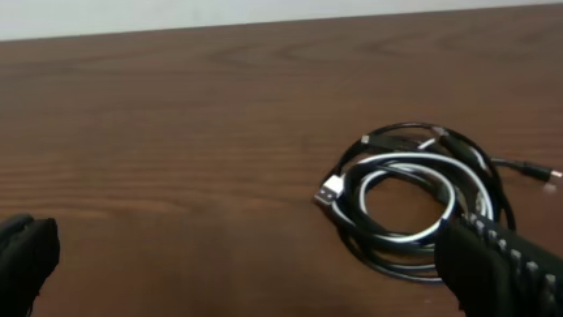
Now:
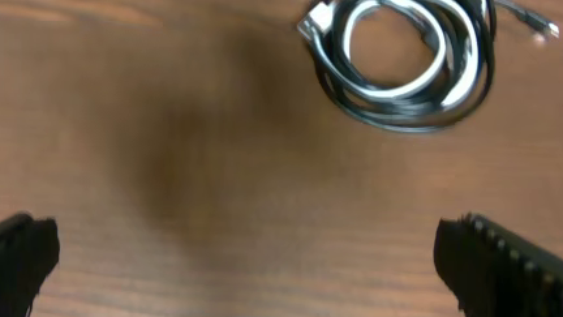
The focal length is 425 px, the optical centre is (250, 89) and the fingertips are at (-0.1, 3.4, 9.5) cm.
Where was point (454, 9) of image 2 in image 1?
[453, 164]
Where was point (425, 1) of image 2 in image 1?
[426, 162]
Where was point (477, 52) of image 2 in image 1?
[488, 196]
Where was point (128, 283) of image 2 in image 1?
out of view
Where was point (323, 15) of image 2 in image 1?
[336, 183]
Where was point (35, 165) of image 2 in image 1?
out of view
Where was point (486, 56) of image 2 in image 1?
[501, 202]
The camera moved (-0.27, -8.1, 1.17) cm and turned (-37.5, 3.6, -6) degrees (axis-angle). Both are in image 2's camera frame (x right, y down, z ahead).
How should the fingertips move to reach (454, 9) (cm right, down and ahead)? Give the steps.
In image 1: (453, 164)
Lens distortion: small
Corrected for the turn = (453, 164) rotated by (37.5, -3.6, 6) degrees = (443, -107)
Shift in y = -107 − 9 = -116 px
Pixels from centre = -107 − 89 = -196 px
Depth = (focal length × move down − pixels from centre × move ahead) / shift = (425 × (-8.1) − (-196) × 1.17) / (-116) = (-3442.5 − (-229.32)) / (-116) = -3213.18 / (-116) = 27.7 cm
Right of the camera = (x − centre x) × depth / focal length = (454 − 250) × 27.7 / 425 = 13.3 cm
Down from the camera = (y − centre y) × depth / focal length = (9 − 89) × 27.7 / 425 = -5.2 cm
Offset = (right, down, depth) − fingertips = (13.3, -5.2, 27.7) − (-0.1, 3.4, 9.5) = (13.4, -8.6, 18.2) cm
Between the fingers? no
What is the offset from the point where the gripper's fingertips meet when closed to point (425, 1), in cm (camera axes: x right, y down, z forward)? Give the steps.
In image 1: (426, 162)
Lens distortion: small
Corrected for the turn = (426, 162) rotated by (37.5, -3.6, 6) degrees = (417, -113)
Shift in y = -113 − 1 = -114 px
Pixels from centre = -113 − 89 = -202 px
Depth = (focal length × move down − pixels from centre × move ahead) / shift = (425 × (-8.1) − (-202) × 1.17) / (-114) = (-3442.5 − (-236.34)) / (-114) = -3206.16 / (-114) = 28.1 cm
Right of the camera = (x − centre x) × depth / focal length = (425 − 250) × 28.1 / 425 = 11.6 cm
Down from the camera = (y − centre y) × depth / focal length = (1 − 89) × 28.1 / 425 = -5.8 cm
Offset = (right, down, depth) − fingertips = (11.6, -5.8, 28.1) − (-0.1, 3.4, 9.5) = (11.7, -9.2, 18.6) cm
Between the fingers? no
